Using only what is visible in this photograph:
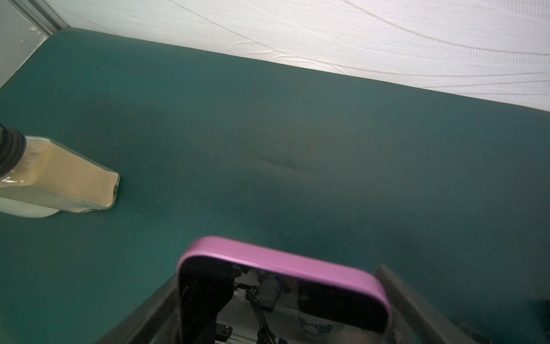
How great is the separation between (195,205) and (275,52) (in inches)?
9.96

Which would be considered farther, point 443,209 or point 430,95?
point 430,95

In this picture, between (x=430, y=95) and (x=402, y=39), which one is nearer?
(x=402, y=39)

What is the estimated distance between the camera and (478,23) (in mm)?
224

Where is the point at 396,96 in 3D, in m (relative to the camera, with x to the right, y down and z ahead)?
(0.167, -0.098, 0.291)

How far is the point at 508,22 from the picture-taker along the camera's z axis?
21.7 cm

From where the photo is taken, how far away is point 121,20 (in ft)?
1.087

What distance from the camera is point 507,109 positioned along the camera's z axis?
28.2 cm

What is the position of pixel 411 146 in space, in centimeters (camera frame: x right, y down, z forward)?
(16.7, -2.3, 25.6)

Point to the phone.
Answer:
[283,298]

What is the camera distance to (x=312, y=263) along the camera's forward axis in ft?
0.200

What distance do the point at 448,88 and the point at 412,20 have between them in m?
0.129

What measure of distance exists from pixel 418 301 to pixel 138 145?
12.35 inches

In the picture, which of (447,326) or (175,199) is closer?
(447,326)

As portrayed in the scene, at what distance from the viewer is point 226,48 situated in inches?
13.04

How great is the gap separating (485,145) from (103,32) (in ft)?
2.076

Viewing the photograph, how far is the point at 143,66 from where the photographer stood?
31.2 cm

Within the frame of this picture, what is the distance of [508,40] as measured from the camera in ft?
0.759
